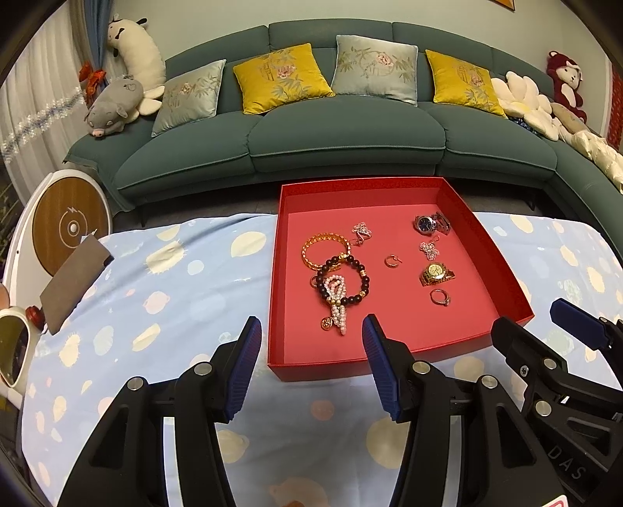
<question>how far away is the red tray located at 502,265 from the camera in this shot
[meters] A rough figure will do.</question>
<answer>The depth is 0.20 meters.</answer>
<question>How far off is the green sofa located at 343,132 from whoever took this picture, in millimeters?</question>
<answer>Around 709 millimeters.</answer>
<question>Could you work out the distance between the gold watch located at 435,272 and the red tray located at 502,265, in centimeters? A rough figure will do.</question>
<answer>Best guess: 8 centimeters.</answer>
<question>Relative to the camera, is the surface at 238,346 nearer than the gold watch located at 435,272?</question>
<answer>Yes</answer>
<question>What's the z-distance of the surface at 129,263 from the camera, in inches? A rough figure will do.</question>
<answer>It's roughly 12 inches from the lens.</answer>
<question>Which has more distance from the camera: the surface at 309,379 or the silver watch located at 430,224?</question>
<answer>I'd go with the silver watch located at 430,224.</answer>
